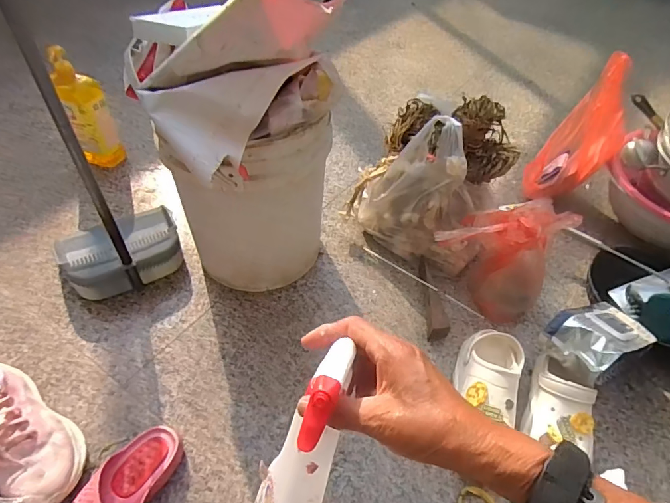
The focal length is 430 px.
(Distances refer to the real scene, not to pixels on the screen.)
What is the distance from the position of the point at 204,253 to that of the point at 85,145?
1.465 feet

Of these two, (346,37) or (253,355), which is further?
(346,37)

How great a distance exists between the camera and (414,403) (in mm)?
289

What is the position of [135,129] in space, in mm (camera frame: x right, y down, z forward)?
(-583, -356, 1304)

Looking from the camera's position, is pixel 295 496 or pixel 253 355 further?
pixel 253 355

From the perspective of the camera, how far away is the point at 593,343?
684 millimetres

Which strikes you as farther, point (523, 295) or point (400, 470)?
point (523, 295)

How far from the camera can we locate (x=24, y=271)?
921 millimetres

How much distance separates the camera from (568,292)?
0.953 m

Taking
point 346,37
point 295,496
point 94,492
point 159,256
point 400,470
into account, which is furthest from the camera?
point 346,37

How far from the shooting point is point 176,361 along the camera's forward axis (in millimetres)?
790

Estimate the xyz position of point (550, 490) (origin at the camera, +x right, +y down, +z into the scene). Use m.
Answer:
(0.126, 0.139, 0.244)

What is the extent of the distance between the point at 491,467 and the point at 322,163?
2.093 ft

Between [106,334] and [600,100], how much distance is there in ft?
3.908

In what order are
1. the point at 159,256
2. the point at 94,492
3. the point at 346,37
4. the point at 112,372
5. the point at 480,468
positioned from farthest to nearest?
the point at 346,37 > the point at 159,256 > the point at 112,372 > the point at 94,492 > the point at 480,468

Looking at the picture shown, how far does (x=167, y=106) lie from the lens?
22.28 inches

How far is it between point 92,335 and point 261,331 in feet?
1.015

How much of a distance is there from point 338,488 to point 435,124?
2.208ft

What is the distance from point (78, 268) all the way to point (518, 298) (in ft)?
2.768

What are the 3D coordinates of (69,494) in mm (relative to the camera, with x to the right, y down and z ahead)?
(-368, 338, 610)

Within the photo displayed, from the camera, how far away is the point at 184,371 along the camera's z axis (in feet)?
2.553

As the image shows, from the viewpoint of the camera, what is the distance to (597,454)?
71.4cm

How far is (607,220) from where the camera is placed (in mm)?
1134
